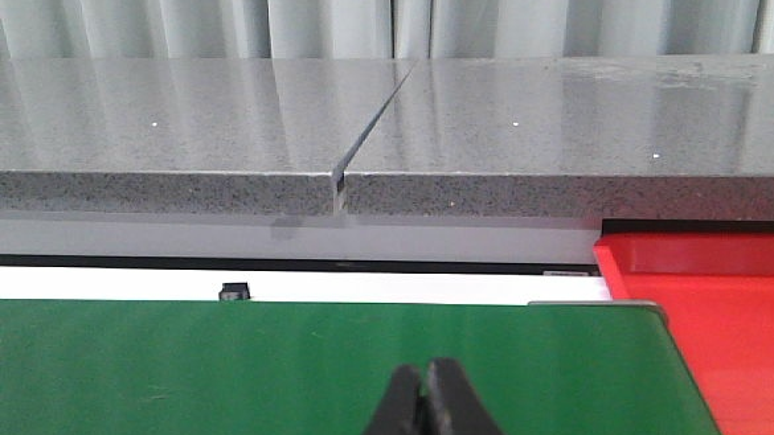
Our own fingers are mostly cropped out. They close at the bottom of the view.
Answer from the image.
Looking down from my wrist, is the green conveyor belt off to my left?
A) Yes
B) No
A
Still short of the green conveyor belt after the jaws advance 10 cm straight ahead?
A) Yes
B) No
A
